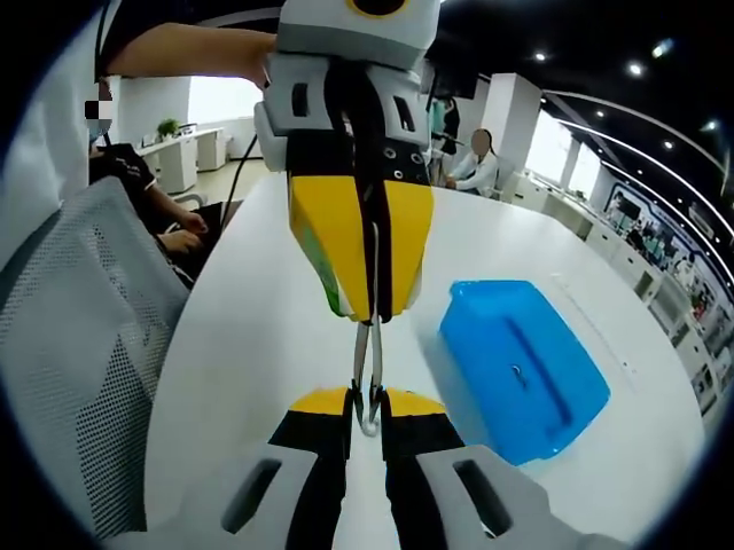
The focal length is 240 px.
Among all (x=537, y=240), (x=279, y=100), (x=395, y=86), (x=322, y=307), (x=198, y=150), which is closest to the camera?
(x=279, y=100)

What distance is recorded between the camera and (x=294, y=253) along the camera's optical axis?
0.30 m

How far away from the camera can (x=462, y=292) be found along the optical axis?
21.2 centimetres

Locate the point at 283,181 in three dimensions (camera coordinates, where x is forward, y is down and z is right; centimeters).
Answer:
(53.1, -24.2, -20.6)

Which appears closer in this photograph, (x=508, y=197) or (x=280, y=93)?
(x=280, y=93)

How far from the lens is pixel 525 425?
114mm

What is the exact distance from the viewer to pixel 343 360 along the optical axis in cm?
18.9

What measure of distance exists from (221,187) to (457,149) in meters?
2.77

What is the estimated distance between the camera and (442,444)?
0.06 meters

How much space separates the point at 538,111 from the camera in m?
2.69

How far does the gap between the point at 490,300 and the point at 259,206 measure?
39.7cm

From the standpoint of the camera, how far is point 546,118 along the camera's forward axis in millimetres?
3029

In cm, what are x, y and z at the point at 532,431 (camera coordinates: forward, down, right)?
(10.7, 9.7, 10.6)

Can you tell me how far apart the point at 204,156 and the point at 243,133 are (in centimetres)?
84.1

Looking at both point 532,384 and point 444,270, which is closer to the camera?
point 532,384

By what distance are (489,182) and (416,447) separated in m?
2.41

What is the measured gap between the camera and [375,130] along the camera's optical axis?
0.09 metres
